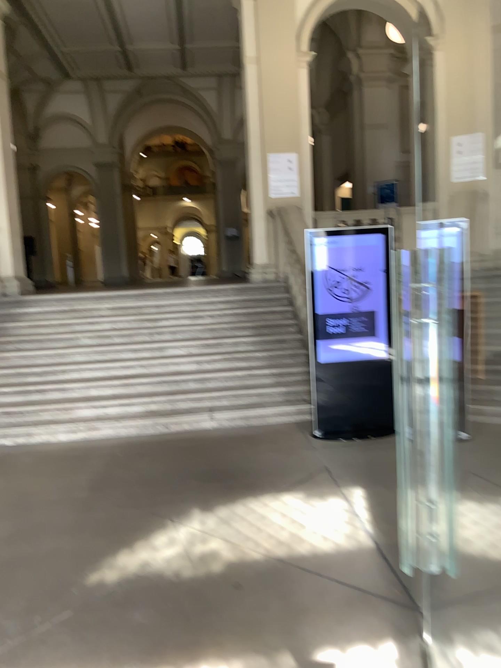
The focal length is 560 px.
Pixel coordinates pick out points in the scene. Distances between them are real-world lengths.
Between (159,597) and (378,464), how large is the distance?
82.1 inches

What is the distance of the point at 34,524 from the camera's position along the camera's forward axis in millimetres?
3482

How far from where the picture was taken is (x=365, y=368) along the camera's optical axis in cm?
486

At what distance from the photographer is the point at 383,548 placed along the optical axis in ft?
9.61

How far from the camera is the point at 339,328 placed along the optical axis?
494 cm

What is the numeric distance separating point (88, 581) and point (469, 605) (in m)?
1.79

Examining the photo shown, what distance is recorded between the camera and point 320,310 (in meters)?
4.93

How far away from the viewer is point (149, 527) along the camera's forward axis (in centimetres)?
335

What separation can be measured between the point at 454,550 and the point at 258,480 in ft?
5.19

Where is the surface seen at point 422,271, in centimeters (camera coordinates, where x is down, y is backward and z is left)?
(-19, -191, -60)

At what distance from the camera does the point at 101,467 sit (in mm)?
4453

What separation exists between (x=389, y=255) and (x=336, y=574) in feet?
9.64

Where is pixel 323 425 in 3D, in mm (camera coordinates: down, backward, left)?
(864, -4879, -649)

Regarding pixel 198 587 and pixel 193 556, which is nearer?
pixel 198 587

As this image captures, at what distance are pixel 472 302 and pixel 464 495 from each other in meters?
1.69

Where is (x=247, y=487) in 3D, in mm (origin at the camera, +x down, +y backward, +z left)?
(1123, -3879, 10)

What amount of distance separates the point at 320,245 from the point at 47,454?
2.98 meters

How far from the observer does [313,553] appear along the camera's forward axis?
2926 millimetres

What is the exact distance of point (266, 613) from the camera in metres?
2.44
